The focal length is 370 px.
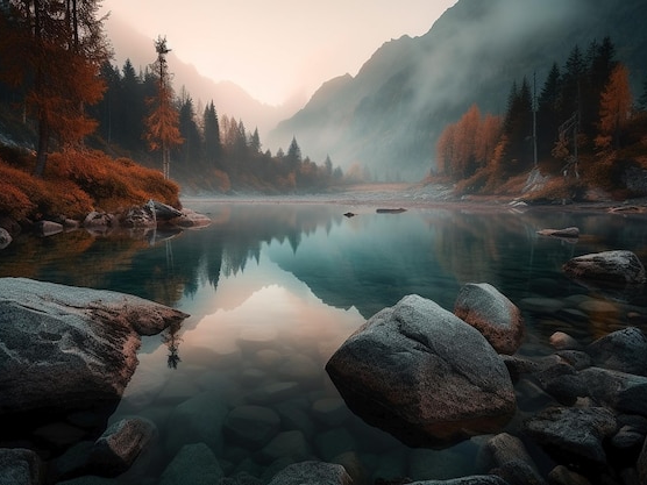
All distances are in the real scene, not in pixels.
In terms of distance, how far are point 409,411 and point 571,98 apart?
69.9 metres

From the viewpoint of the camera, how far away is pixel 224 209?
50.5 m

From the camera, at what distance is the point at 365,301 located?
10.5 metres

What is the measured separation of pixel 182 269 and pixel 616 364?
505 inches

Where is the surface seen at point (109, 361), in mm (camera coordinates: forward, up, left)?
(5387, -1755, 3160)

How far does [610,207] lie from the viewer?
42.0 m

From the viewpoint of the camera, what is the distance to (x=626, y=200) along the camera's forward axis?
43.3 m

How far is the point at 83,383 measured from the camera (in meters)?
4.82

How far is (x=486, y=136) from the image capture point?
77.6 meters

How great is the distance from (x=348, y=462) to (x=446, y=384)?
5.74 feet

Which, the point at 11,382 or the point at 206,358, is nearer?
the point at 11,382

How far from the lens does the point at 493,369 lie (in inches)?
208

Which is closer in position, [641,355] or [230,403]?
[230,403]

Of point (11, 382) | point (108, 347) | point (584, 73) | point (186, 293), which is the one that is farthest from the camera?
point (584, 73)

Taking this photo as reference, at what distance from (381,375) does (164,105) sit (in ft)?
143

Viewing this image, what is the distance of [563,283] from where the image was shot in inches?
481

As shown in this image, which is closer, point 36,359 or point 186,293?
point 36,359

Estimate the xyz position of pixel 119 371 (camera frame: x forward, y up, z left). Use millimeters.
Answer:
(5405, -1915, 3031)

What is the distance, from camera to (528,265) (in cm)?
1522

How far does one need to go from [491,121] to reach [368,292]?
82.0 metres

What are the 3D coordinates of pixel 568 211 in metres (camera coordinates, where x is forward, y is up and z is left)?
(43.45, 3.67, -28.67)

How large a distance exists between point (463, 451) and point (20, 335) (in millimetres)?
5704

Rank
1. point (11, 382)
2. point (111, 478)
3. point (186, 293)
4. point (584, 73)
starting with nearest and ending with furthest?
point (111, 478) < point (11, 382) < point (186, 293) < point (584, 73)
